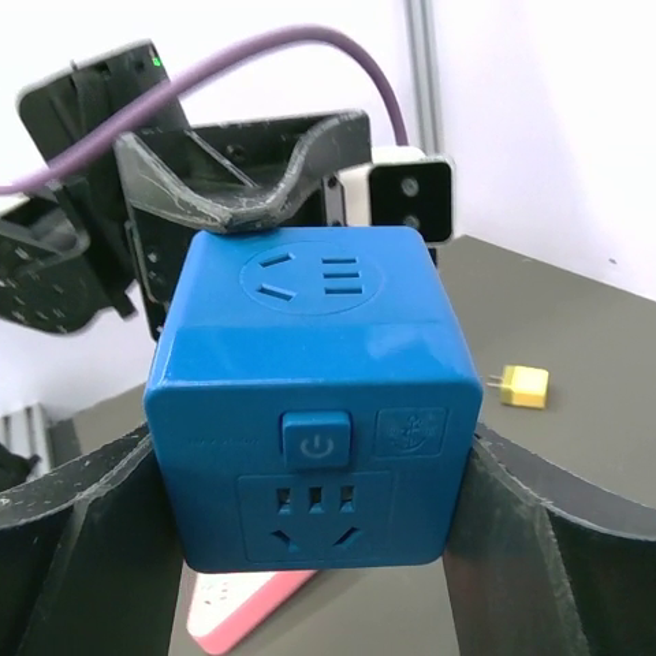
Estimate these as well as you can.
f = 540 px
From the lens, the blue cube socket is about 0.091 m away.
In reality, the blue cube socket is 0.058 m wide.
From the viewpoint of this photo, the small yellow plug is 0.566 m away.
